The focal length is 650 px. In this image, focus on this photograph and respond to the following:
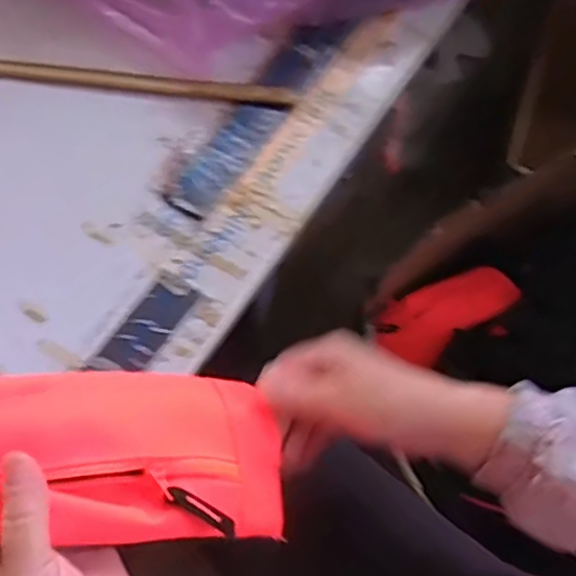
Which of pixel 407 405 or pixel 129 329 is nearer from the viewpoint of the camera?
pixel 407 405

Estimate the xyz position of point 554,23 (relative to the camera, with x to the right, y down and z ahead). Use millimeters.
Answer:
(442, -437, 1180)

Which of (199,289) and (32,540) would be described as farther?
(199,289)

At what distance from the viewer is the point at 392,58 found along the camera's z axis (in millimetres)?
609

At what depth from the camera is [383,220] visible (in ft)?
3.778

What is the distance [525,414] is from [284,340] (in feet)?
1.409

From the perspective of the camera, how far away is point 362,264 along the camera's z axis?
46.63 inches

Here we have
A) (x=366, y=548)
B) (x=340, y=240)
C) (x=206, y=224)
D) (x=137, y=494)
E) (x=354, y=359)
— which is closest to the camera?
(x=137, y=494)

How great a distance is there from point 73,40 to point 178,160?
0.142 meters

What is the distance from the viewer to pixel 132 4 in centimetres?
56.1

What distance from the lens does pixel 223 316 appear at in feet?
1.664

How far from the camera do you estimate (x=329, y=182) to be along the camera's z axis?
0.562m

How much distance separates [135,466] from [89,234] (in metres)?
0.251

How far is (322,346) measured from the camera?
0.434 m

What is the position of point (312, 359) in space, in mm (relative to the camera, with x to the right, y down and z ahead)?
(15, 48, 427)

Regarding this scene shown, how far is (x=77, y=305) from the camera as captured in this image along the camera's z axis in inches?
19.64

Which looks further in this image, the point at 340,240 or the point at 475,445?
the point at 340,240

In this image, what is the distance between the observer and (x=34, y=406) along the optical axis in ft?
1.016

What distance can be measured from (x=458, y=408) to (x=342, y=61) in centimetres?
34.7

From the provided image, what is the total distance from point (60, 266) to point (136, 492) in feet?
0.796

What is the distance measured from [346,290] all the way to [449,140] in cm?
35.1

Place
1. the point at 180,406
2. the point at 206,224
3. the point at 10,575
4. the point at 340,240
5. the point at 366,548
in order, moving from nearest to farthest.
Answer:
the point at 10,575
the point at 180,406
the point at 366,548
the point at 206,224
the point at 340,240

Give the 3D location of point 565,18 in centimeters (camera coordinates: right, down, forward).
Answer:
(45.3, -44.0, 116.7)
